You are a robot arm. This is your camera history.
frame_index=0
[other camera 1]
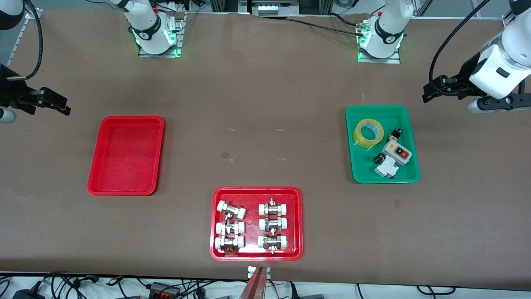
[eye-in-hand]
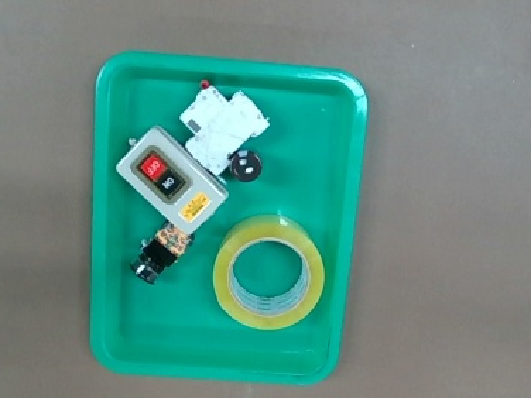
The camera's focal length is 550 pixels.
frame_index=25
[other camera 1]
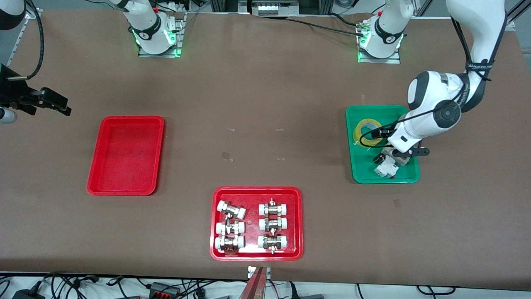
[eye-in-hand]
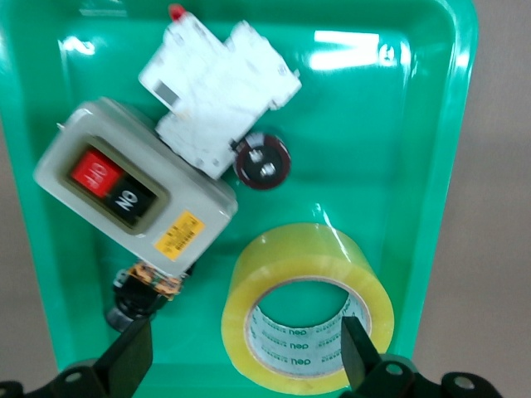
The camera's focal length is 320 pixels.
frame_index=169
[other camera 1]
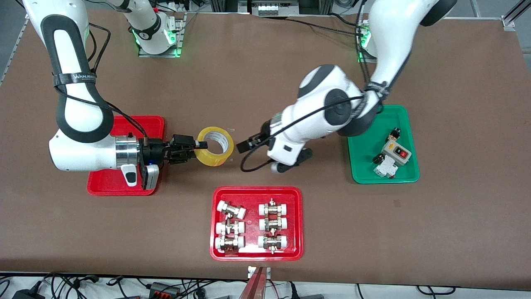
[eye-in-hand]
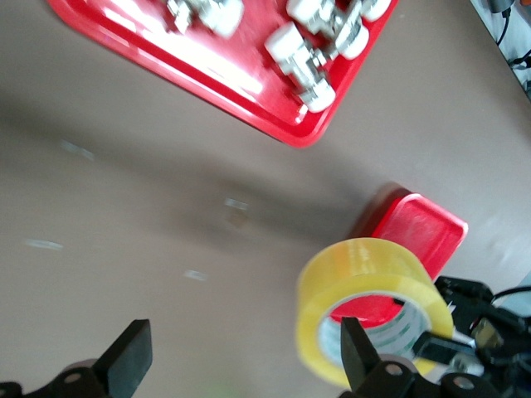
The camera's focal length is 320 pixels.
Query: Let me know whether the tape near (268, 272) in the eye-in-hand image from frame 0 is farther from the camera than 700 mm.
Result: No.
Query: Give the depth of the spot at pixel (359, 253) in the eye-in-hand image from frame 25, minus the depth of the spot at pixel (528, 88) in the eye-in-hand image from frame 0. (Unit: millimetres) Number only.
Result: -351
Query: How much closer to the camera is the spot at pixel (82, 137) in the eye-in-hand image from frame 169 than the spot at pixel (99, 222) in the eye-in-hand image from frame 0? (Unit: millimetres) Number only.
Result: 184
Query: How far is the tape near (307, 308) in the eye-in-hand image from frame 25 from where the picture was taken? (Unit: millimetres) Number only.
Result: 261
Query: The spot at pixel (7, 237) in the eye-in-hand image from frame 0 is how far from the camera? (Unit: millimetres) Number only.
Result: 575
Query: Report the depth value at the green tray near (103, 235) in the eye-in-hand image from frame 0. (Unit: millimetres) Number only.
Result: 546
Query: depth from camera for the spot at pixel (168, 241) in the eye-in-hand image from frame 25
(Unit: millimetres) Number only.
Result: 180
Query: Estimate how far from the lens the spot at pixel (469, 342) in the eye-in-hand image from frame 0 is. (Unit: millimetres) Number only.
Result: 616
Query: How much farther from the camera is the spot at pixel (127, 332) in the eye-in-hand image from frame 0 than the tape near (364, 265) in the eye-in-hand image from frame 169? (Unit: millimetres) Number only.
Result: 355
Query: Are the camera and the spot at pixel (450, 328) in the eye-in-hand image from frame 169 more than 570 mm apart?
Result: No.
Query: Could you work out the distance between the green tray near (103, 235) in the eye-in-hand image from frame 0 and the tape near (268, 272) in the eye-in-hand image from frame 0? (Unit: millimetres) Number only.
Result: 178
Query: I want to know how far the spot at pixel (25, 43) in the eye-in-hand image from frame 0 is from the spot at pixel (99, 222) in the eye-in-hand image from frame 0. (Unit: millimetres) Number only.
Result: 192
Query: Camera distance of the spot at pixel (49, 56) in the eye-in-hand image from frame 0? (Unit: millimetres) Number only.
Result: 547
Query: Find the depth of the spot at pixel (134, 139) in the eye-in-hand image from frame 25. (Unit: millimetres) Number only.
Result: 166
